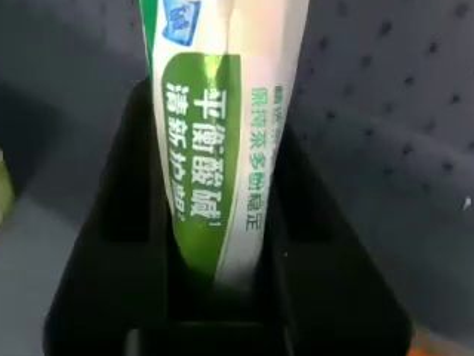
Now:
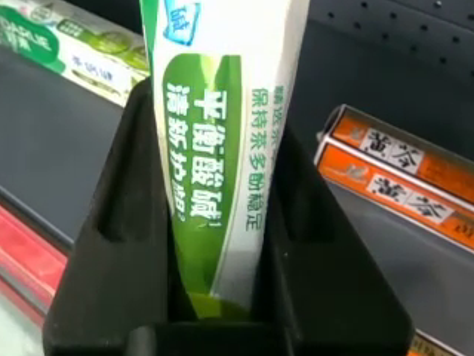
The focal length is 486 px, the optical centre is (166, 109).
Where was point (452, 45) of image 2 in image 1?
[327, 122]
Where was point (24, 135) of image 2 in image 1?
out of view
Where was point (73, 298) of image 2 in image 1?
on the gripper
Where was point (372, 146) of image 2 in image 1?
hidden
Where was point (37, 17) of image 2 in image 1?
out of view
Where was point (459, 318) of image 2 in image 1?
out of view
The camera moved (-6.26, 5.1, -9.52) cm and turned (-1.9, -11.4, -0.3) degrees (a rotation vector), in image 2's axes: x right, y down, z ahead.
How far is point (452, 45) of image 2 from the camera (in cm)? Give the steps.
Same point in image 1: (327, 122)
Lens distortion: small
Without the rotation = (327, 122) rotated by (1.9, 11.4, 0.3) degrees = (443, 107)
Parallax in y = 107 - 45 = 62 px
Pixels from centre = 107 - 109 = -2 px
Depth = (focal length * move down - pixels from centre * move ahead) / parallax = (486 * 5.1 - (-2) * (-9.52)) / 62 = (2478.6 - 19.04) / 62 = 2459.56 / 62 = 39.7 cm
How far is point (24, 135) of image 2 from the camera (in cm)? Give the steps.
Same point in image 1: out of view, so can't triangulate
Depth ≈ 41.5 cm
